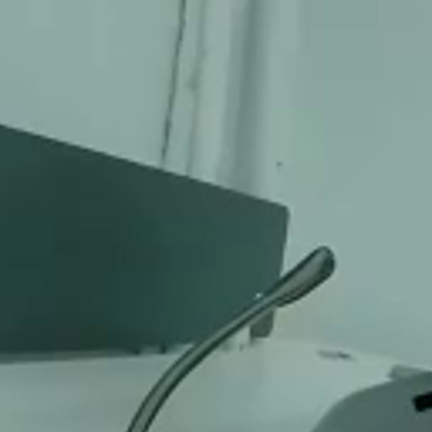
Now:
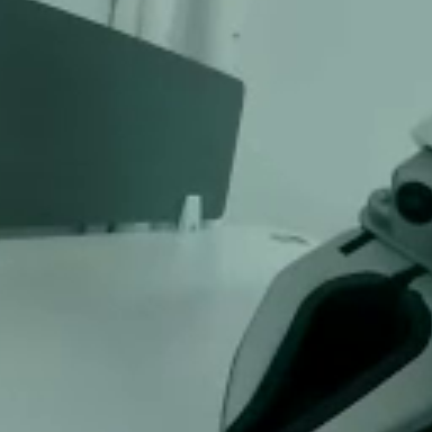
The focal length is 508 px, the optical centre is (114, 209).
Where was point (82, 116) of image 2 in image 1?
[139, 249]
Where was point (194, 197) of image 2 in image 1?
[243, 322]
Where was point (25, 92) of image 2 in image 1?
[89, 231]
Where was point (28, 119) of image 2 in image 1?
[92, 254]
